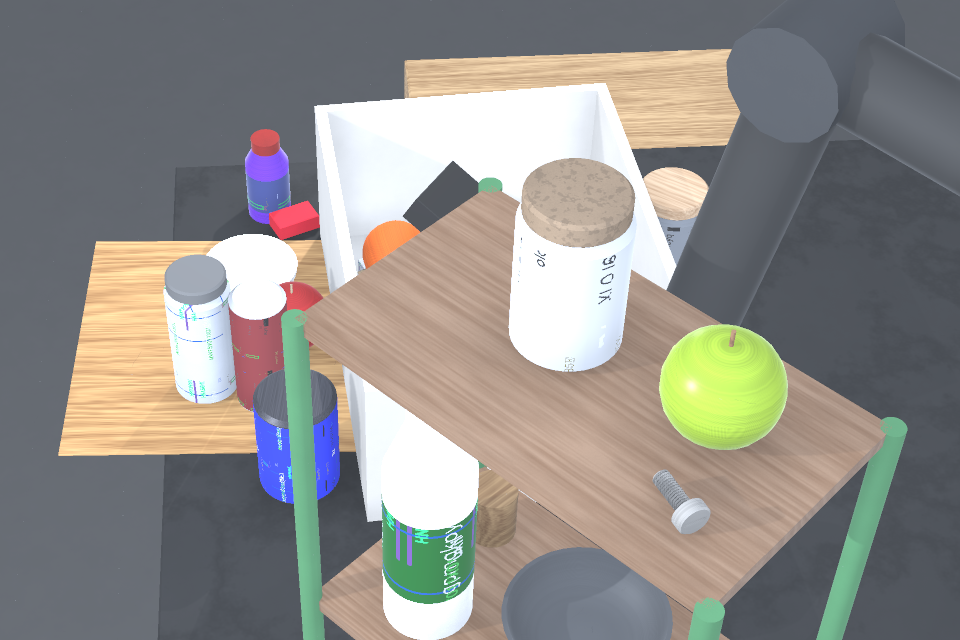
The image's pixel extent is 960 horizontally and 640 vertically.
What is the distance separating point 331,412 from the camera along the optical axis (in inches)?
57.58

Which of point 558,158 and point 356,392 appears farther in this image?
point 558,158

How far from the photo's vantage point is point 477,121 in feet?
5.615

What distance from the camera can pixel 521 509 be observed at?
118.2 centimetres

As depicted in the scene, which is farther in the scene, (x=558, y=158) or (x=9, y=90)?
(x=9, y=90)

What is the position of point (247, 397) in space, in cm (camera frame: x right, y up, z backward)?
(-22.1, -7.4, -158.5)

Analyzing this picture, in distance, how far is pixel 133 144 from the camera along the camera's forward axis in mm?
3389

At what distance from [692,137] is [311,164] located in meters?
1.394

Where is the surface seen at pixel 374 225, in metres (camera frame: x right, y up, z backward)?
(-0.113, 0.101, -1.784)

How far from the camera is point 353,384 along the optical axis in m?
1.518

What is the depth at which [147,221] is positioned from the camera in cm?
322.0

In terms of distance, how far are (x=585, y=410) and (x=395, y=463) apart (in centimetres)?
15.5

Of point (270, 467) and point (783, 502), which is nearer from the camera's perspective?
point (783, 502)

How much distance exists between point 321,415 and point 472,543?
0.423 metres

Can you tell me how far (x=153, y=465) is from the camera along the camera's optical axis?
2.778 meters

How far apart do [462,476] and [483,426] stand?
0.123 meters

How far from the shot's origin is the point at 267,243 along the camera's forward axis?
1732 millimetres
